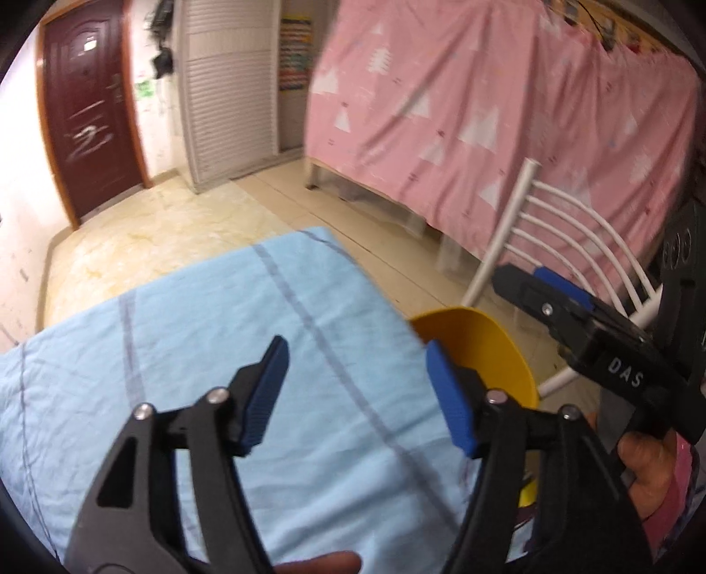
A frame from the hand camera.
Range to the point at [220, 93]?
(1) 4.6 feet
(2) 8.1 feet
(1) 4.6 feet
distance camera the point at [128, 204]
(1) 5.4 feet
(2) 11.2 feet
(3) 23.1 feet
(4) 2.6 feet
(1) 5.4 feet
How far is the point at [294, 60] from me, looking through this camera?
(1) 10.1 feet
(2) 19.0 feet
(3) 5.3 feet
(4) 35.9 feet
(3) 5.3 feet
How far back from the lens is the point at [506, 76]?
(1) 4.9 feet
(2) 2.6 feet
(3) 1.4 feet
(2) 2.6 feet
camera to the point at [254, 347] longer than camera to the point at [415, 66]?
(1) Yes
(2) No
(2) No
